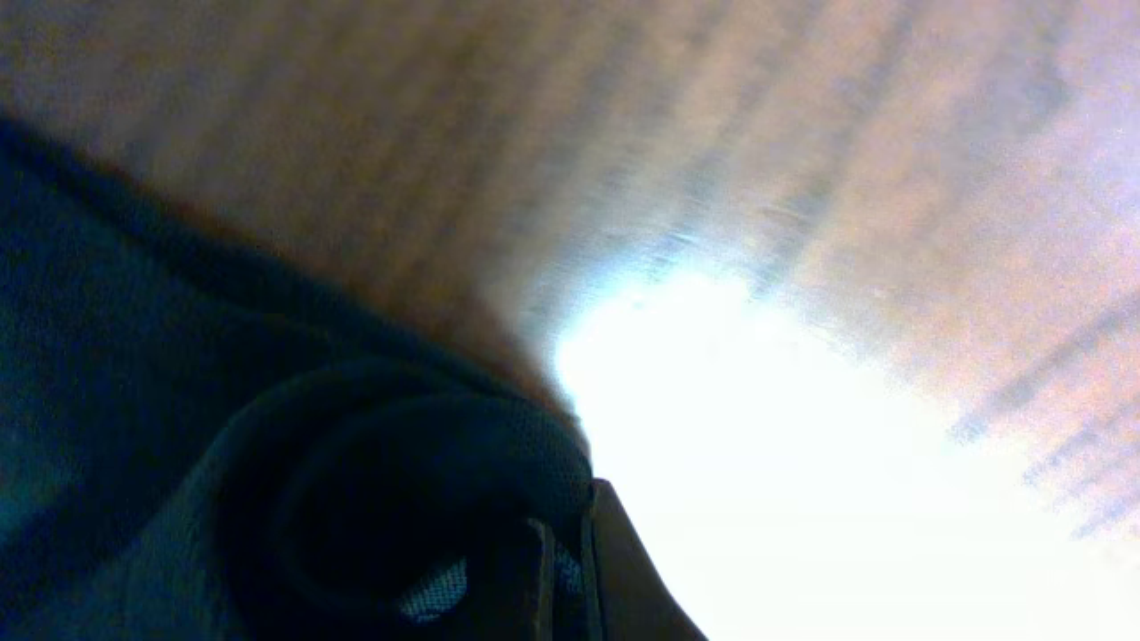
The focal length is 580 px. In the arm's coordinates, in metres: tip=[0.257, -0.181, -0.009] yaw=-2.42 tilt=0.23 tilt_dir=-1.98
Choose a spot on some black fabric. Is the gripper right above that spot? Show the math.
Black fabric: at (262, 456)
Going straight down, the gripper lands at: (563, 529)
Error right in the picture ≈ -0.044 m
Error up in the picture ≈ 0.017 m
Picture right, in the arm's axes = (cos(yaw), sin(yaw)) = (cos(-2.42), sin(-2.42)) = (-0.751, -0.661)
Picture up, in the arm's axes = (-sin(yaw), cos(yaw)) = (0.661, -0.751)
Move = error right * picture right + error up * picture up = -0.044 * (-0.751, -0.661) + 0.017 * (0.661, -0.751) = (0.044, 0.016) m
Target = tip + move = (0.257, -0.181) + (0.044, 0.016) = (0.301, -0.165) m
Distance to move = sqrt(0.044^2 + 0.016^2) = 0.047 m
Lined up (within 0.02 m)? 0.047 >= 0.02, so no
